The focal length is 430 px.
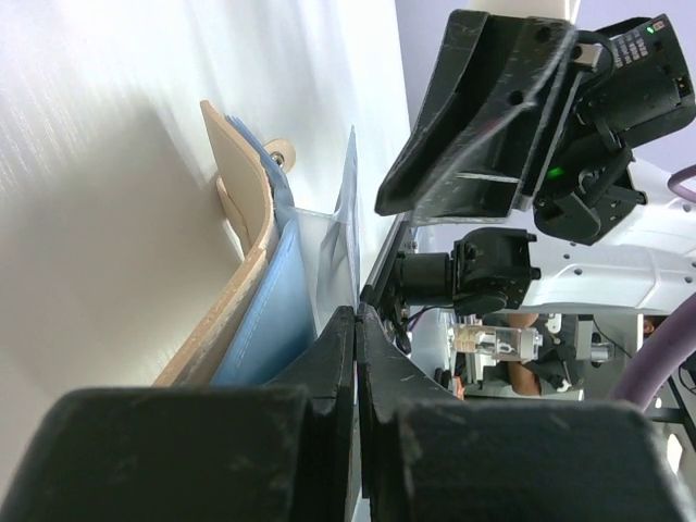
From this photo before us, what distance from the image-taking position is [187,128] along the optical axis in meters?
0.18

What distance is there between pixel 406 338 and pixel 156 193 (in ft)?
1.18

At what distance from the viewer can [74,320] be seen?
0.429ft

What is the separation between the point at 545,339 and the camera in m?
1.01

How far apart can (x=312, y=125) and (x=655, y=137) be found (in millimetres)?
235

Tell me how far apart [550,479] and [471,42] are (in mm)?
230

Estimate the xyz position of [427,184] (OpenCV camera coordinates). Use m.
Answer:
(0.033, -0.034, 0.187)

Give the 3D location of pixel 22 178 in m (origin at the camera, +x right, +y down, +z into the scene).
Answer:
(-0.093, -0.023, 0.118)

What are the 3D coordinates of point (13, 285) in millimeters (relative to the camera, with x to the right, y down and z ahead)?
(-93, 6, 115)

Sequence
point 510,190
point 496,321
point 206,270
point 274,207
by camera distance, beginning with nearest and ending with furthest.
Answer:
point 274,207
point 206,270
point 510,190
point 496,321

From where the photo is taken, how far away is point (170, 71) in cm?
17.3

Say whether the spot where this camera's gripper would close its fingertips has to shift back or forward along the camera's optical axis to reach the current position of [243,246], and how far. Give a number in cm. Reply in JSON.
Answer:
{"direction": "forward", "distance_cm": 4.8}

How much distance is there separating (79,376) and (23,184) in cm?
6.0

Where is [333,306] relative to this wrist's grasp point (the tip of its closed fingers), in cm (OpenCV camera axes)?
(-0.8, -0.4, -0.6)

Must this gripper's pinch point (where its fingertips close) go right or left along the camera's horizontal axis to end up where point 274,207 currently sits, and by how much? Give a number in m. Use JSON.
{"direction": "left", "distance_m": 0.025}

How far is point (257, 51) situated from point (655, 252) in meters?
0.41

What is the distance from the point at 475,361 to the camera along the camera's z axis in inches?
56.72

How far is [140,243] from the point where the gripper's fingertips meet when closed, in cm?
8.4

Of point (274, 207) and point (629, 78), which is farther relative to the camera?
point (629, 78)

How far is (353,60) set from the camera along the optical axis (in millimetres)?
404

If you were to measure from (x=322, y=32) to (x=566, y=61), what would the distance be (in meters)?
0.20

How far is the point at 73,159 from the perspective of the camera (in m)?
0.13

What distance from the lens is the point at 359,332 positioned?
11.5 cm

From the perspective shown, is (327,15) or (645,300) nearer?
(327,15)

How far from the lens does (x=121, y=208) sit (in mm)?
148

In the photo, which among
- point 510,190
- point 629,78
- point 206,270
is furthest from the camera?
point 629,78
